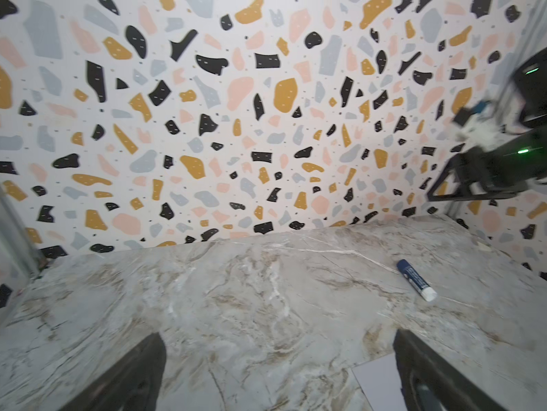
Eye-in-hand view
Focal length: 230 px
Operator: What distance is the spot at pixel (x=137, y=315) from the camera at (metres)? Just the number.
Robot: 0.417
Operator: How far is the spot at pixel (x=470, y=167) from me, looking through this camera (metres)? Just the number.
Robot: 0.335
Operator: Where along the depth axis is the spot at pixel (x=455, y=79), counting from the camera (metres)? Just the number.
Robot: 0.590
